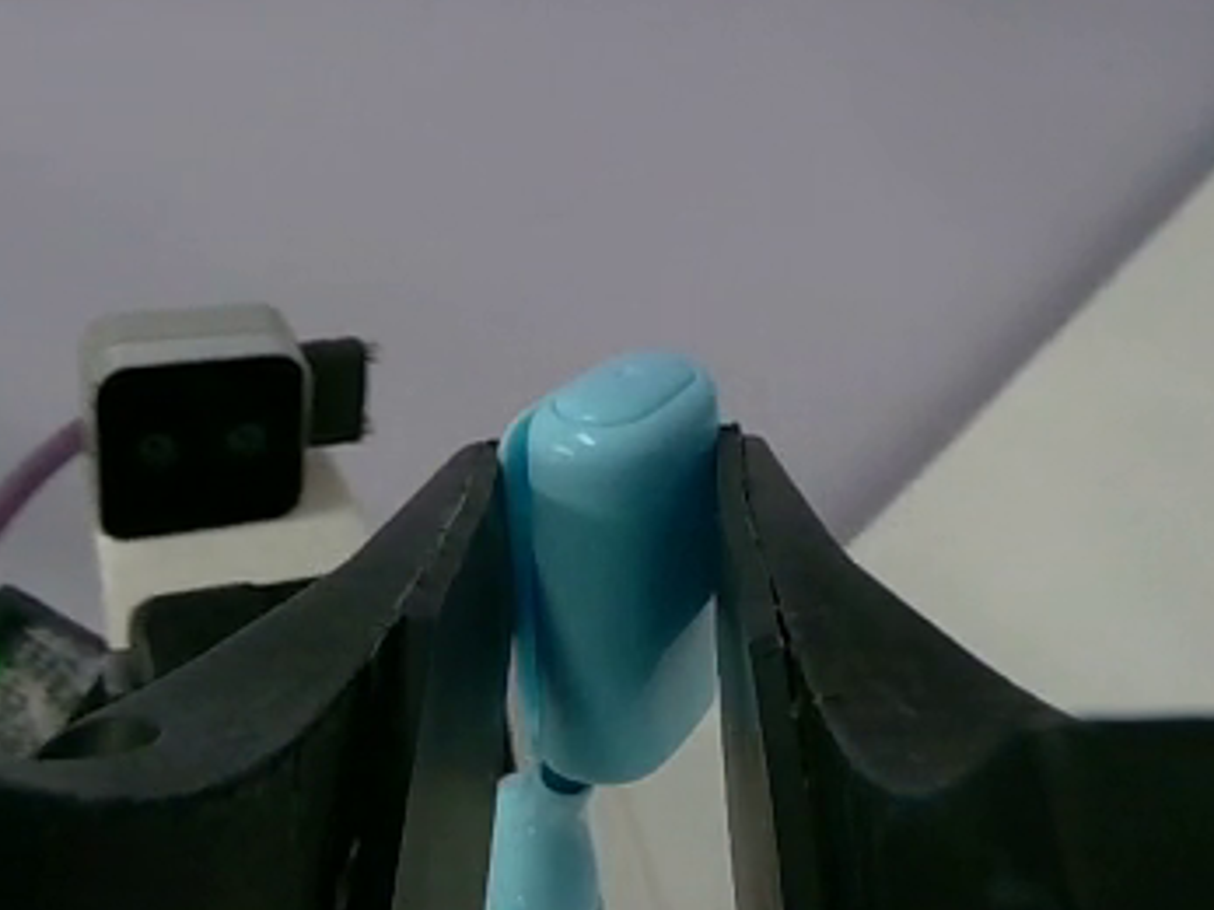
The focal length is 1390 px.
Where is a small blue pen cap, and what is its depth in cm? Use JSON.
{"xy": [607, 467], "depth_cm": 13.3}
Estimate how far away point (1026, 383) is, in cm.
72.6
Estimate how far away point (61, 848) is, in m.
0.04
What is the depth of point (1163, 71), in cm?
73.8
